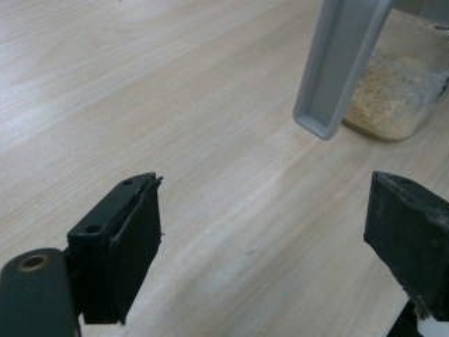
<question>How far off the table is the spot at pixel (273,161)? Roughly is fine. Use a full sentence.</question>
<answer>The spot at pixel (273,161) is 0 centimeters above the table.</answer>
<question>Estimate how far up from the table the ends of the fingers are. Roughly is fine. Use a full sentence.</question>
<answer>To bring its tips level with the table, the hand must descend 3 centimeters.</answer>
